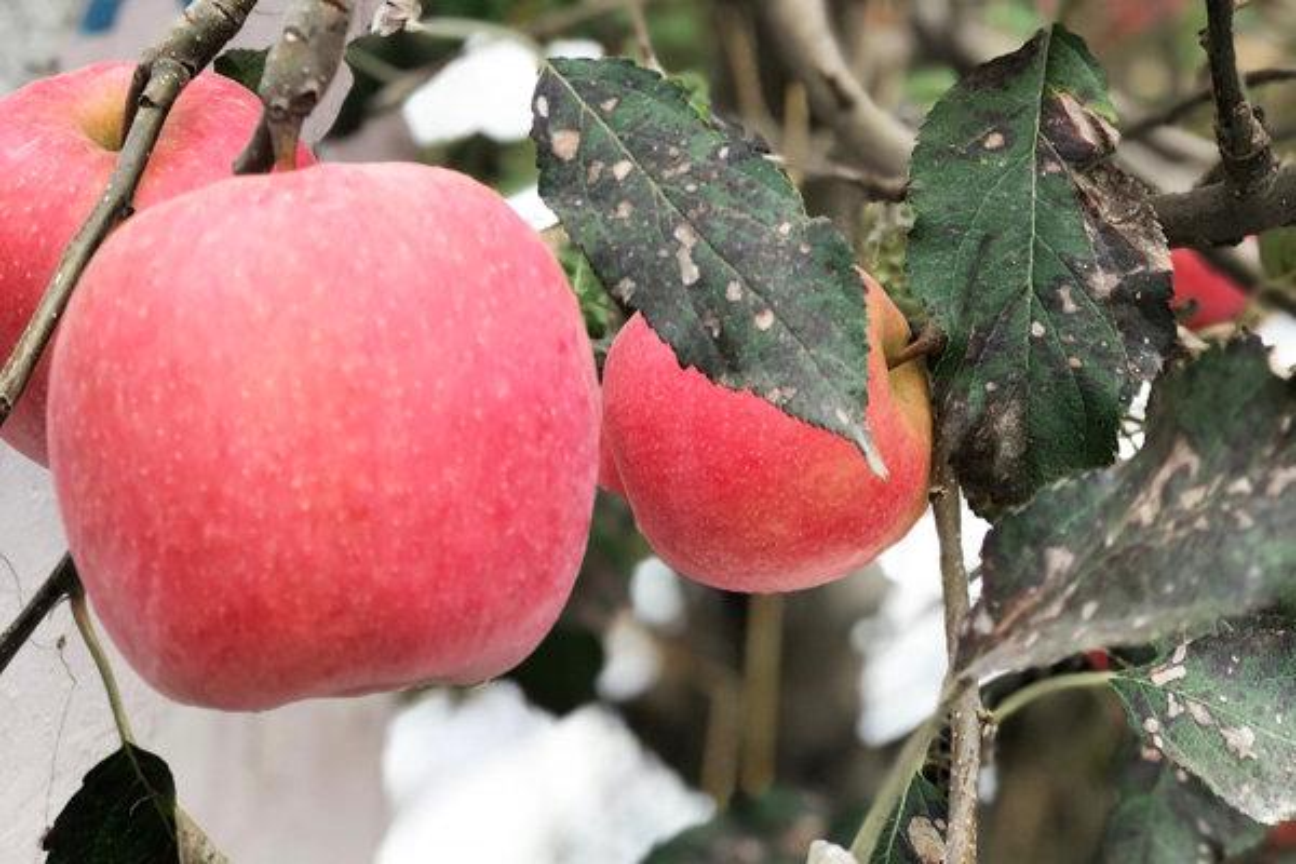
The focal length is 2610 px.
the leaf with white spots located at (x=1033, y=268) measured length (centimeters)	7.9
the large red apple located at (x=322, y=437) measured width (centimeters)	8.6
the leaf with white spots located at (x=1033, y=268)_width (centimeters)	4.6
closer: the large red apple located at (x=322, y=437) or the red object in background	large red apple
